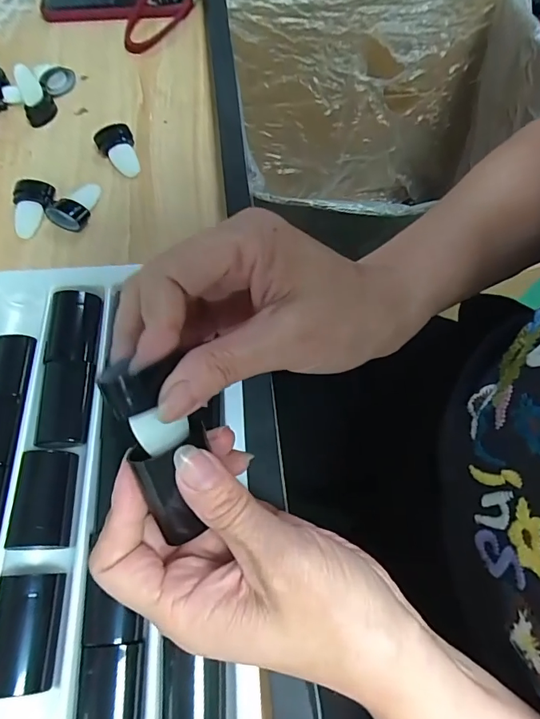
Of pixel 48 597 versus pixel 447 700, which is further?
pixel 48 597

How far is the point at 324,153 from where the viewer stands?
830 millimetres

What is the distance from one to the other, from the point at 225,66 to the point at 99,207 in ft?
0.601

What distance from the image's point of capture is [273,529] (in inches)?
6.93

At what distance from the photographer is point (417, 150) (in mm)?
861

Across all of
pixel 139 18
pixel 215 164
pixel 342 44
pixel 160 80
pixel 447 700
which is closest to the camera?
pixel 447 700

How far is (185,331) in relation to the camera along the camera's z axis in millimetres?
214

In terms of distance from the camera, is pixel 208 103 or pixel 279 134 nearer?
pixel 208 103

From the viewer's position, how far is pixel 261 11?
660mm

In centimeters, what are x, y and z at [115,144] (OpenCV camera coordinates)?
(-14.4, -20.0, 42.6)

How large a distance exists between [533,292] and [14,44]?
23.31 inches

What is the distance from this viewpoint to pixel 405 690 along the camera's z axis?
0.172 m

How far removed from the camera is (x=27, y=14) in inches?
20.62

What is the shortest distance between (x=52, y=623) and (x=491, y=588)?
0.248 metres

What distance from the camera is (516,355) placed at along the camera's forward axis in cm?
26.3

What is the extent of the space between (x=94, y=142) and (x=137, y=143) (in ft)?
0.132

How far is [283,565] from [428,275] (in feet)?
0.495

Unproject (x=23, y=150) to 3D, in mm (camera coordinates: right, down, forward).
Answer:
(-235, -199, 435)

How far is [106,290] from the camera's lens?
0.351 meters

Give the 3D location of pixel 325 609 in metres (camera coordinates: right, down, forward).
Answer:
(0.020, 0.090, 0.165)

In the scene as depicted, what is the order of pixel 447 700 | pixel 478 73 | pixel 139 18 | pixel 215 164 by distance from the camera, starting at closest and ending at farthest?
pixel 447 700, pixel 215 164, pixel 139 18, pixel 478 73

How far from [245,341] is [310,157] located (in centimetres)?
75.5

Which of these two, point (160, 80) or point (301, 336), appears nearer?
point (301, 336)
